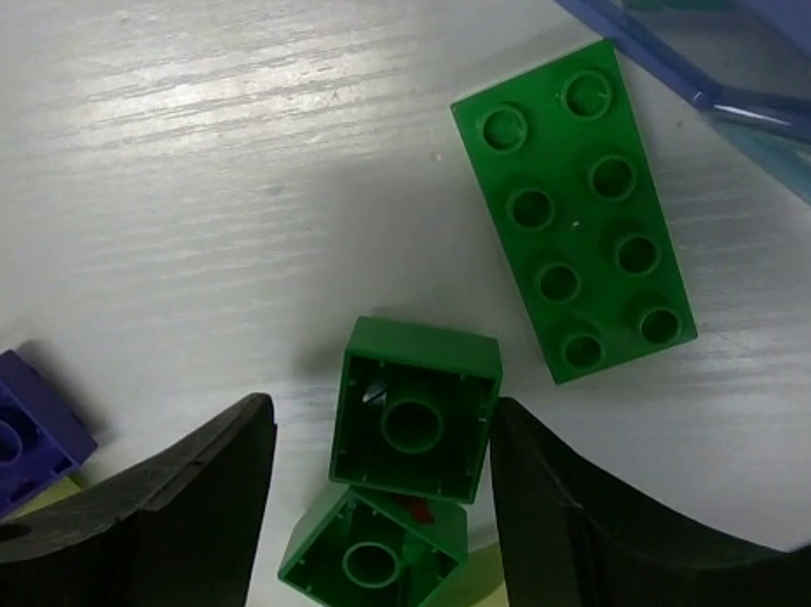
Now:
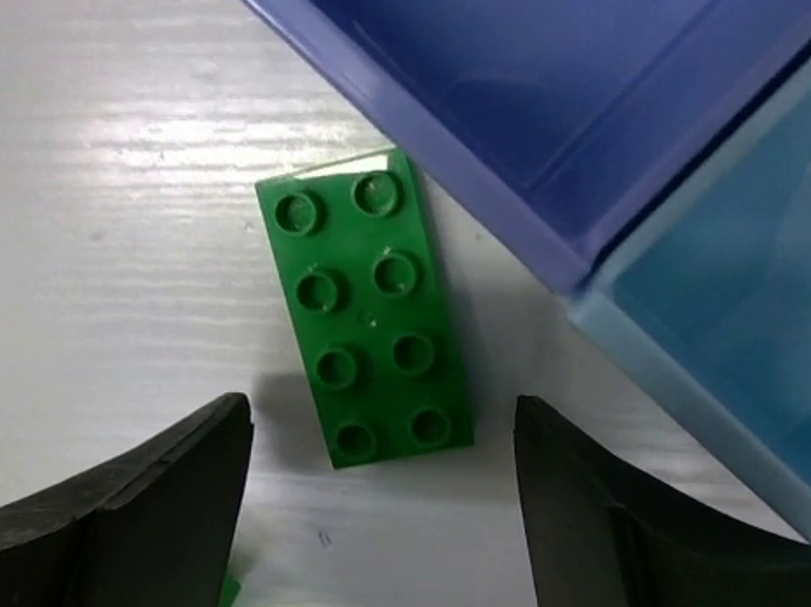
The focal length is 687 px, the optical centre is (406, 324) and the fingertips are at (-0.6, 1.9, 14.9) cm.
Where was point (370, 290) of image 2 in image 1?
[588, 197]
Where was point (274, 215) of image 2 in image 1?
[481, 135]
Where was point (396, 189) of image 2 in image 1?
[609, 85]
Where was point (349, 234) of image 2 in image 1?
[562, 142]
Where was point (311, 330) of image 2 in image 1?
[526, 249]
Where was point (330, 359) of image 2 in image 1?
[552, 274]
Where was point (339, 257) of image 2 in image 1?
[552, 168]
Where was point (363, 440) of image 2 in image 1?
[592, 350]
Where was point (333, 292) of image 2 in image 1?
[551, 205]
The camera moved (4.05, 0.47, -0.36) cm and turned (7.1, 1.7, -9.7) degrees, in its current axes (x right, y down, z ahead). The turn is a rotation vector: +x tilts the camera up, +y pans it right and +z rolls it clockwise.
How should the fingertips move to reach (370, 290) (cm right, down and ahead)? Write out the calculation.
In image 1: (588, 197)
Lens distortion: small
Corrected for the turn = (588, 197) rotated by (-7.1, -1.7, 9.7) degrees = (576, 314)
Shift in x = 576 - 370 = 206 px
Pixels from centre = 576 - 406 = 170 px
Depth = (focal length * move right - pixels from centre * move ahead) / shift = (687 * 4.05 - 170 * (-0.36)) / 206 = (2782.35 - (-61.2)) / 206 = 2843.55 / 206 = 13.8 cm
Right of the camera = (x - centre x) * depth / focal length = (370 - 406) * 13.8 / 687 = -0.7 cm
Down from the camera = (y - centre y) * depth / focal length = (290 - 324) * 13.8 / 687 = -0.7 cm
From the fingertips = (right, down, depth) - fingertips = (-0.7, -0.7, 13.8) - (-0.6, 1.9, 14.9) = (-0.1, -2.6, -1.1) cm
Between the fingers? no
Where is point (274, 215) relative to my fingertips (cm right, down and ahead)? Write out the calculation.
In image 1: (481, 135)
Lens distortion: small
Corrected for the turn = (481, 135) rotated by (-7.1, -1.7, 9.7) degrees = (482, 237)
Shift in x = 482 - 274 = 208 px
Pixels from centre = 482 - 406 = 76 px
Depth = (focal length * move right - pixels from centre * move ahead) / shift = (687 * 4.05 - 76 * (-0.36)) / 208 = (2782.35 - (-27.36)) / 208 = 2809.71 / 208 = 13.5 cm
Right of the camera = (x - centre x) * depth / focal length = (274 - 406) * 13.5 / 687 = -2.6 cm
Down from the camera = (y - centre y) * depth / focal length = (215 - 324) * 13.5 / 687 = -2.1 cm
From the fingertips = (right, down, depth) - fingertips = (-2.6, -2.1, 13.5) - (-0.6, 1.9, 14.9) = (-2.0, -4.0, -1.4) cm
Between the fingers? no
